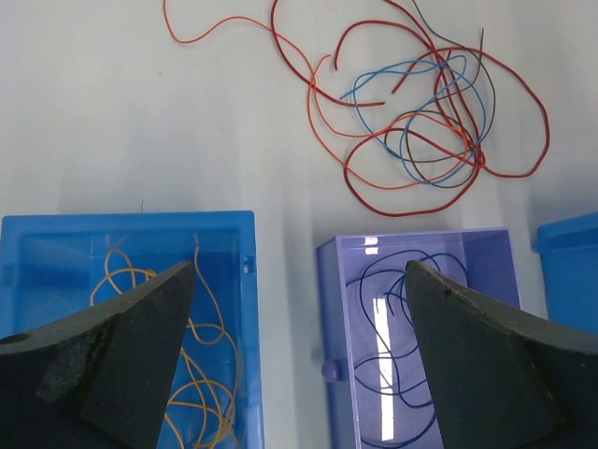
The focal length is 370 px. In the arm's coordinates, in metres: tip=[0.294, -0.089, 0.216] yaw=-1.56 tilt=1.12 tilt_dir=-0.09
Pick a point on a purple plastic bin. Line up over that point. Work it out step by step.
Purple plastic bin: pixel (482, 250)
Spot straight below the gripper: (259, 294)
Error right in the picture ≈ 0.219 m
Error up in the picture ≈ 0.042 m
Picture right, in the arm's axes = (cos(yaw), sin(yaw)) = (cos(-1.56), sin(-1.56)) = (0.011, -1.000)
Picture up, in the arm's axes = (-sin(yaw), cos(yaw)) = (1.000, 0.011)
Move = error right × picture right + error up × picture up = 0.219 × (0.011, -1.000) + 0.042 × (1.000, 0.011) = (0.044, -0.219) m
Target = tip + move = (0.294, -0.089) + (0.044, -0.219) = (0.338, -0.308) m
Distance to move = √(0.044² + (-0.219)²) = 0.223 m
Lined up before the move (within 0.02 m)? 0.223 ≥ 0.02, so no
